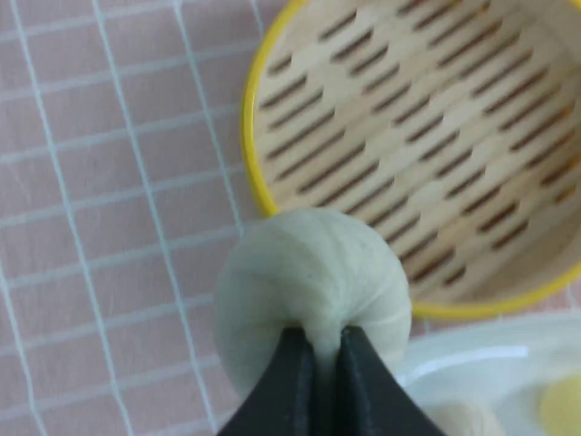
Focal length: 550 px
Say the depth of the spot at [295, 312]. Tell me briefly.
Looking through the camera, the spot at [295, 312] is about 109 millimetres away.

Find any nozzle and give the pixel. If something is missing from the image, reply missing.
missing

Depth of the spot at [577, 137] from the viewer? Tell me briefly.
The spot at [577, 137] is at a depth of 317 millimetres.

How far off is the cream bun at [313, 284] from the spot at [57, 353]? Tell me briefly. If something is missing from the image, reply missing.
From the spot at [57, 353] to the cream bun at [313, 284] it is 264 millimetres.

